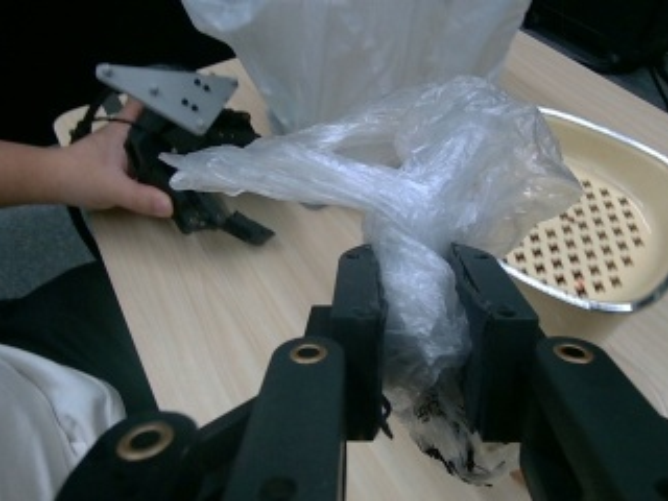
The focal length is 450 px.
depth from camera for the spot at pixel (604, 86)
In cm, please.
53.3 centimeters from the camera.
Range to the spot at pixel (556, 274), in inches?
I'd say 10.0 inches.
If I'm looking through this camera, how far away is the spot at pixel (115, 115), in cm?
It's 37.1 centimeters away.
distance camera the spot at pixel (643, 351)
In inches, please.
Depth: 12.6 inches.
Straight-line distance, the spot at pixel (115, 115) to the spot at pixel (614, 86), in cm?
55.3 centimeters
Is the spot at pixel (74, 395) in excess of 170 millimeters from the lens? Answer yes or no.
yes
